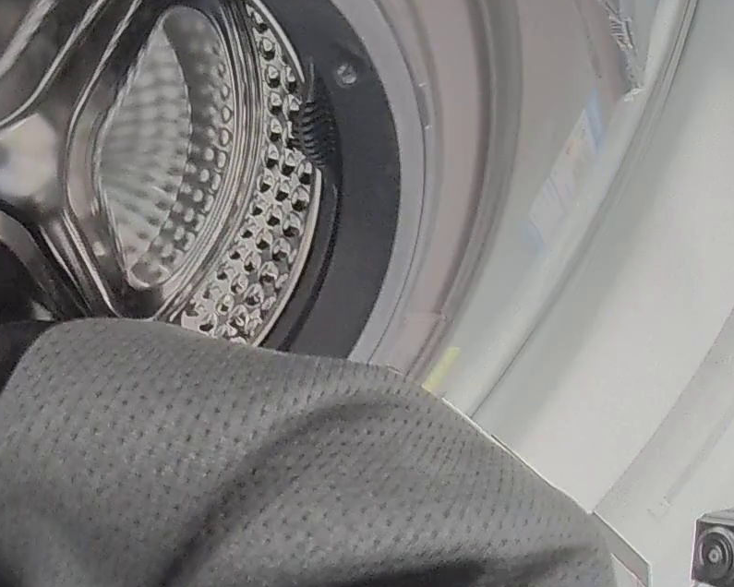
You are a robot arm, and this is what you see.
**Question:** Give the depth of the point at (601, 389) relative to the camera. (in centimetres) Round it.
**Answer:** around 220 centimetres

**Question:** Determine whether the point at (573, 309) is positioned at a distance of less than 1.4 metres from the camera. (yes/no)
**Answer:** no

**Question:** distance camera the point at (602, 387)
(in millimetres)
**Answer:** around 2195 millimetres

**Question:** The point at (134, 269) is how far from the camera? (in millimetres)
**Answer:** around 483 millimetres

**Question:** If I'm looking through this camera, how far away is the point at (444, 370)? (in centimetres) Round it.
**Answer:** around 37 centimetres

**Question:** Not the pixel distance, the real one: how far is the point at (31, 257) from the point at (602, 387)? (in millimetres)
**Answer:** around 2330 millimetres

